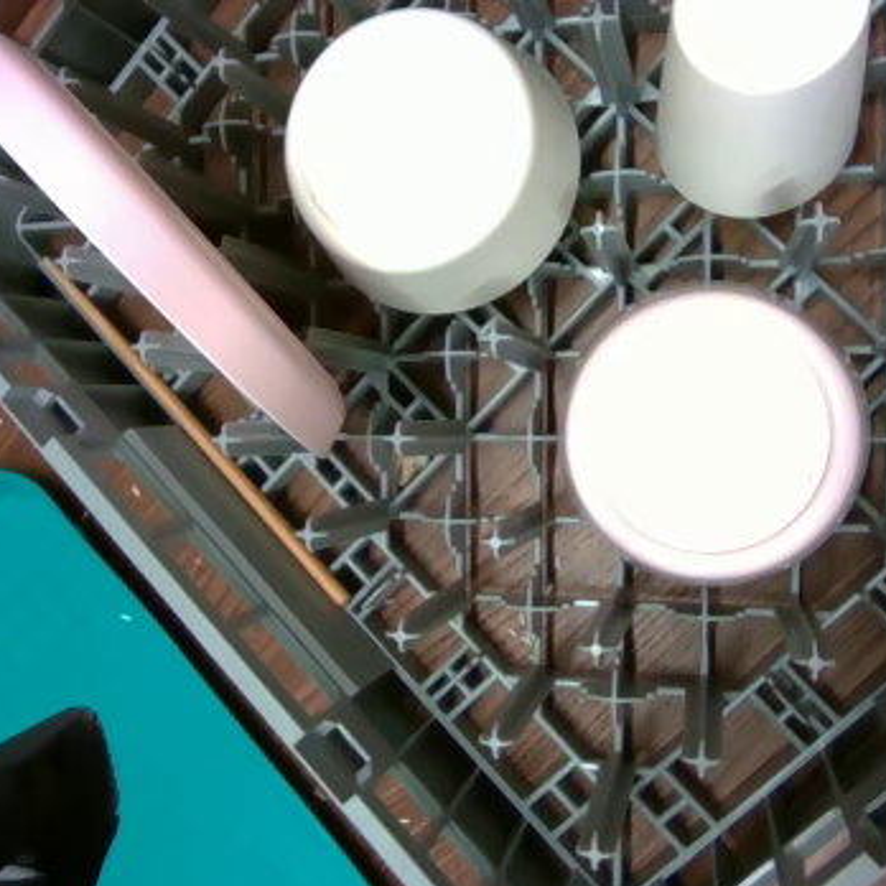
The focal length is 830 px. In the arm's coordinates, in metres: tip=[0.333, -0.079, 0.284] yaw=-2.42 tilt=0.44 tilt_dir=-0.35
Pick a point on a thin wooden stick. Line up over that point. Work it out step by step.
Thin wooden stick: at (77, 296)
Going straight down, the gripper lands at: (628, 531)
Gap right in the image ≈ -0.290 m
Gap up in the image ≈ 0.101 m
Image right, in the arm's axes = (cos(yaw), sin(yaw)) = (cos(-2.42), sin(-2.42)) = (-0.751, -0.661)
Image up, in the arm's axes = (-sin(yaw), cos(yaw)) = (0.661, -0.751)
Move = gap right × image right + gap up × image up = -0.290 × (-0.751, -0.661) + 0.101 × (0.661, -0.751) = (0.285, 0.116) m
Goal = tip + move = (0.333, -0.079) + (0.285, 0.116) = (0.618, 0.037) m
Distance to move = √(0.285² + 0.116²) = 0.308 m
Lined up already (within 0.02 m)? 0.308 ≥ 0.02, so no
